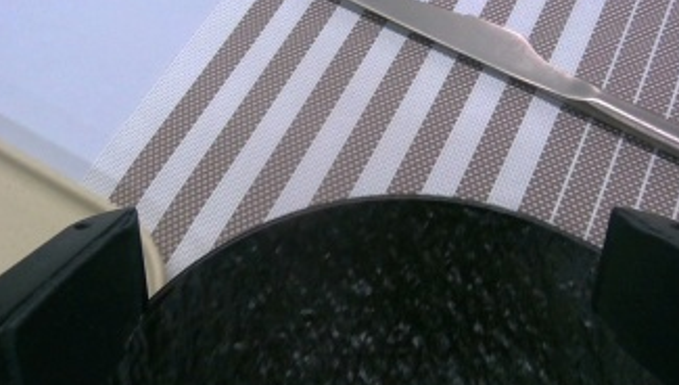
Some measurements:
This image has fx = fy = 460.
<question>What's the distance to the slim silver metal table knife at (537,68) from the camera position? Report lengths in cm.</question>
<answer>18.3 cm</answer>
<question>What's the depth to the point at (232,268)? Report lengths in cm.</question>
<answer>13.7 cm</answer>
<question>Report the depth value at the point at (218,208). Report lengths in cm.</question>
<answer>16.6 cm</answer>
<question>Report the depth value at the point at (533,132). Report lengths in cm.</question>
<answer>17.6 cm</answer>
